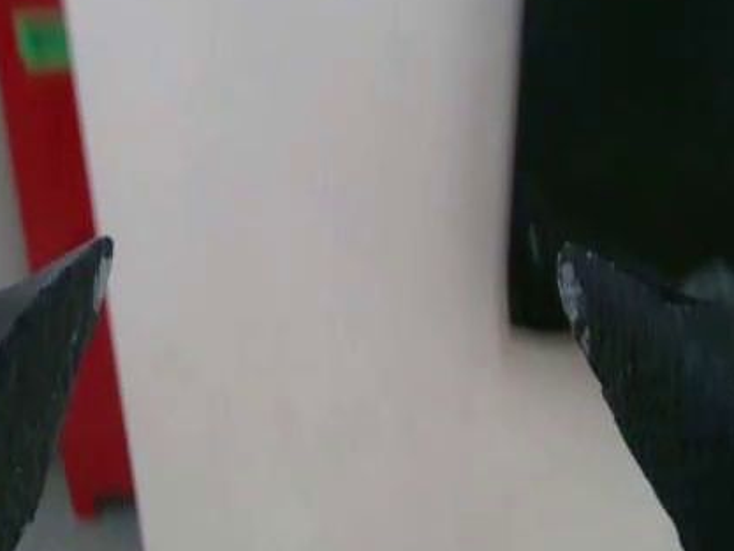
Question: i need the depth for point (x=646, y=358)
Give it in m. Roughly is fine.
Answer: The camera is 0.10m from point (x=646, y=358).

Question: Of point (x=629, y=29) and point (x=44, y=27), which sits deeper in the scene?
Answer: Looks like point (x=44, y=27).

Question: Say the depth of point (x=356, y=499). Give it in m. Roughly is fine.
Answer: Somewhere near 0.59m.

